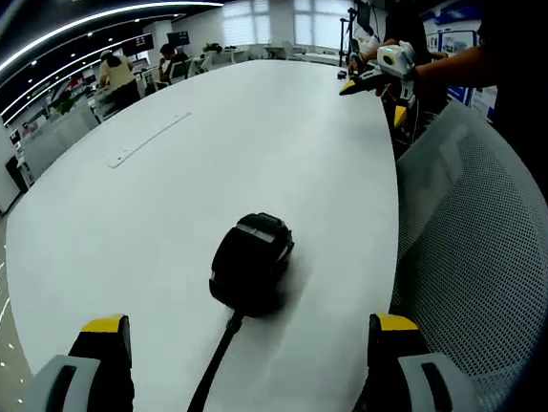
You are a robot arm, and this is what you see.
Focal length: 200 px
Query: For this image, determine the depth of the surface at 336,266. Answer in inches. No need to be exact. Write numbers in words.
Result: nine inches
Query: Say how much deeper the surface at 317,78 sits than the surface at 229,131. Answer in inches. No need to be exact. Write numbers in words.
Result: fifteen inches
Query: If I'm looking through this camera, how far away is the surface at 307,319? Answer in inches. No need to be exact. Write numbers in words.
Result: seven inches
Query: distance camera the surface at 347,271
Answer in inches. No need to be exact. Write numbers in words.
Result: eight inches
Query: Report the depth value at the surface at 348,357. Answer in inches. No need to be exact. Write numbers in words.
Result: six inches
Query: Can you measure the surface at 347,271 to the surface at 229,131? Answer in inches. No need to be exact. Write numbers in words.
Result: fifteen inches
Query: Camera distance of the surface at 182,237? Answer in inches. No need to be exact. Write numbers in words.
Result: ten inches
